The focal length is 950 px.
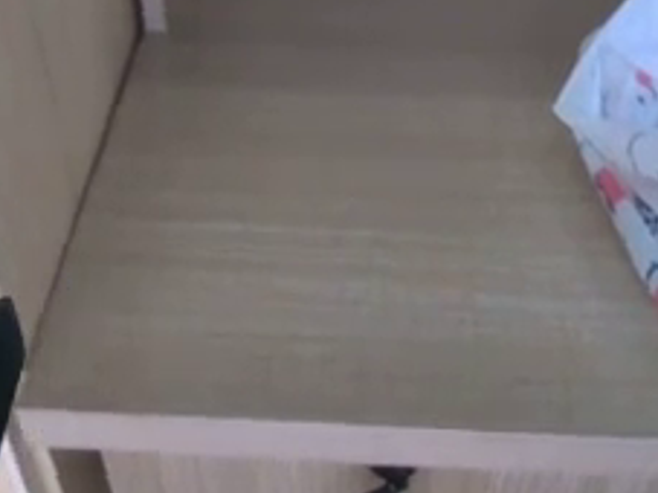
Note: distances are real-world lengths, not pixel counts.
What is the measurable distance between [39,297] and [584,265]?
28.2 cm

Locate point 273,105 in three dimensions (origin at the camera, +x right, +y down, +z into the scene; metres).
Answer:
(-0.035, -0.084, 0.609)

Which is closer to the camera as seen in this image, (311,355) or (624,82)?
(311,355)

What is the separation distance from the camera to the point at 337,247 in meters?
0.52

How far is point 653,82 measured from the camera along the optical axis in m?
0.60

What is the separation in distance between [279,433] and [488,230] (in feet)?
0.57

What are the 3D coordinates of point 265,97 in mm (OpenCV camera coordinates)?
(-41, -91, 614)

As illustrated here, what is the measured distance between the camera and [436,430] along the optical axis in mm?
429

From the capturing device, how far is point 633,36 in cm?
57.8

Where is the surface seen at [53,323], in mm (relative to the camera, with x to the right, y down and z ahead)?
(-138, 40, 471)

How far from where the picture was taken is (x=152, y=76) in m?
0.63

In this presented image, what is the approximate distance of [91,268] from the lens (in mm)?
499

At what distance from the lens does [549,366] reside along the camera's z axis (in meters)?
0.46

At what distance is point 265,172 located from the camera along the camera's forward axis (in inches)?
22.09

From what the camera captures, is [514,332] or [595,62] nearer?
[514,332]

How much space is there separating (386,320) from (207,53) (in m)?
0.26

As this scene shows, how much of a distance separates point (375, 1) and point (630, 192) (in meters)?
0.28

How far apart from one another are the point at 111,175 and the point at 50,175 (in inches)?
3.00

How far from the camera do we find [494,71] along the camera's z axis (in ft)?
2.10

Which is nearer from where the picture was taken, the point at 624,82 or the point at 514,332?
the point at 514,332

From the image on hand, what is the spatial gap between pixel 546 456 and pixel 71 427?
8.77 inches
